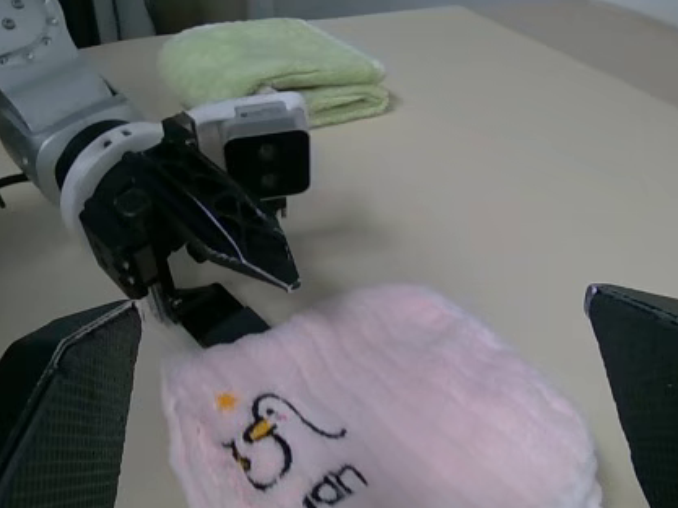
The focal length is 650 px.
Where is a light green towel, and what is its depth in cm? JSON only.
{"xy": [223, 61], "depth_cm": 47.4}
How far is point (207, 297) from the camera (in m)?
0.308
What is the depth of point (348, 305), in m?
0.315
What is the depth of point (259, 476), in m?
0.230
